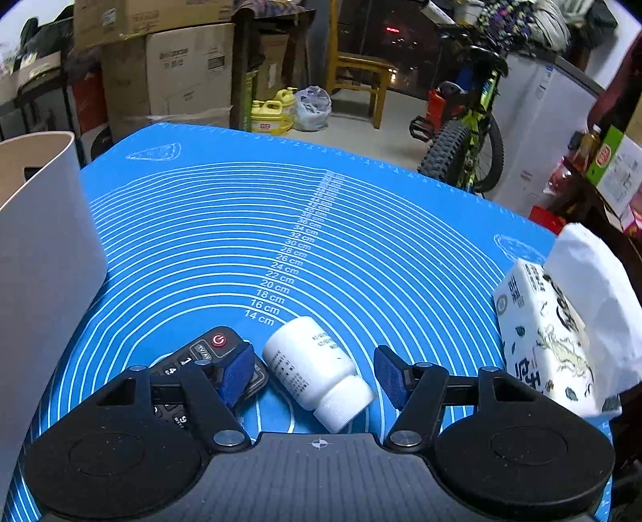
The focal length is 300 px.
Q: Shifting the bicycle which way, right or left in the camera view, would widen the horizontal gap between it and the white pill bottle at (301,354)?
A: right
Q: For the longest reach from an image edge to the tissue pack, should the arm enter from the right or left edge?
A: left
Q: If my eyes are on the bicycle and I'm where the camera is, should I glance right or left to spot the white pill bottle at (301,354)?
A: left
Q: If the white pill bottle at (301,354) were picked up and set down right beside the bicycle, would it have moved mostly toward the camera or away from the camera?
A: away from the camera
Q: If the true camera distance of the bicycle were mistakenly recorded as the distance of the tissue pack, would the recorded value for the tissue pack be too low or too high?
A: too high
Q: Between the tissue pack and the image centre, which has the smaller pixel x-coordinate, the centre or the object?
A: the centre
